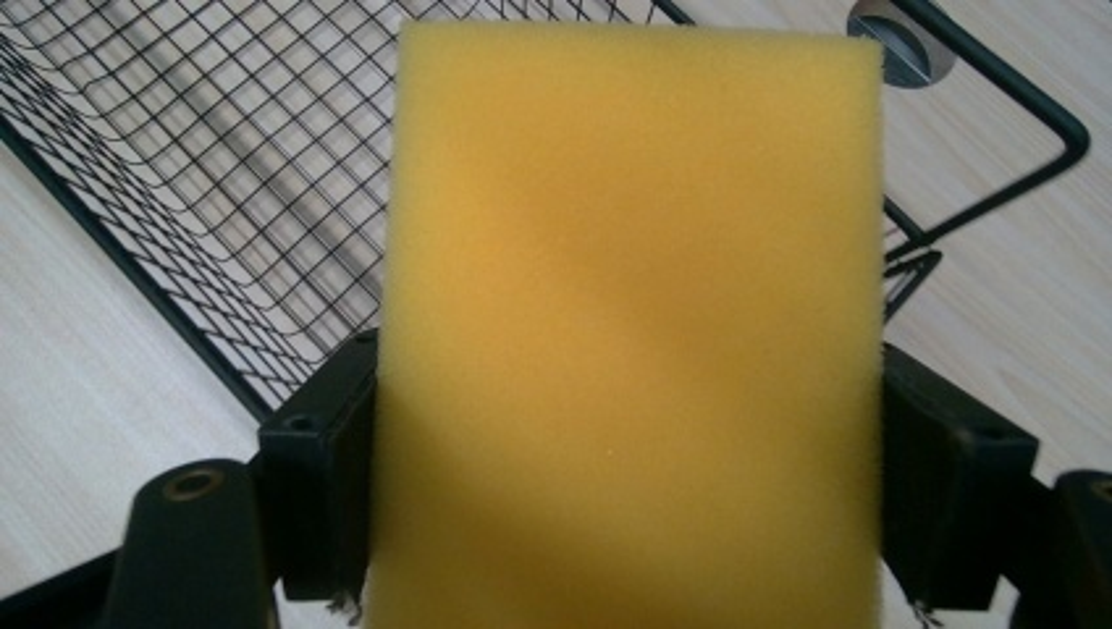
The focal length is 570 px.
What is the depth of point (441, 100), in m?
0.07
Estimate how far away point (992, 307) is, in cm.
22.4
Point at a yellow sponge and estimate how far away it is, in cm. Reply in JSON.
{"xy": [630, 326], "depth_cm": 7.2}
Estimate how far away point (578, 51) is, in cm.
7.1
